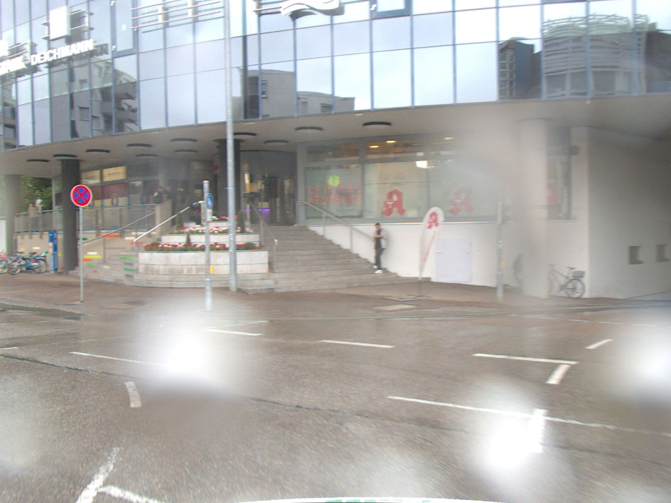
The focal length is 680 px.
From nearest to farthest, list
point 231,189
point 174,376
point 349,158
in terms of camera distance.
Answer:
1. point 174,376
2. point 231,189
3. point 349,158

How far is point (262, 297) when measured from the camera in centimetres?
2039

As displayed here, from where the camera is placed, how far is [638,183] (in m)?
25.9

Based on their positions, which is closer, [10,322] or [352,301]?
[352,301]

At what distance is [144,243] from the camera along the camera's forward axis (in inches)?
1116

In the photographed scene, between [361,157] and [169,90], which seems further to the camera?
[361,157]

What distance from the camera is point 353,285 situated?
2275 cm

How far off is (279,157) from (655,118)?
14.5 metres

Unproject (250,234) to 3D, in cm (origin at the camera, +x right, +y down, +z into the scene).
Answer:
(-289, -55, 2322)

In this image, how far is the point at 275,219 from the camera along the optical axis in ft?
101

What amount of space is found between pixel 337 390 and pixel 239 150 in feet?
61.3

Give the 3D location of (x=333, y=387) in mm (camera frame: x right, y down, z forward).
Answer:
(-22, 1502, 7861)

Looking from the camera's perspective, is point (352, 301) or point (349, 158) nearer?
point (352, 301)

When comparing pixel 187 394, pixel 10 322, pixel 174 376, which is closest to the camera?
pixel 187 394

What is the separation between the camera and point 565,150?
23403 millimetres

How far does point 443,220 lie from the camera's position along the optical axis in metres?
20.8

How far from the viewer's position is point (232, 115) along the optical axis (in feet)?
68.5

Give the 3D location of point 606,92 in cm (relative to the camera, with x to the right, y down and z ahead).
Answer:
(743, -417, 1845)

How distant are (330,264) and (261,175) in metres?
6.18

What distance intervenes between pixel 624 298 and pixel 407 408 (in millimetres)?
21035

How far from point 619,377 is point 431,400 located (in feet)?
8.83

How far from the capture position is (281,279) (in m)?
22.6

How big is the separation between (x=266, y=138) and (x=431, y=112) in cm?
727
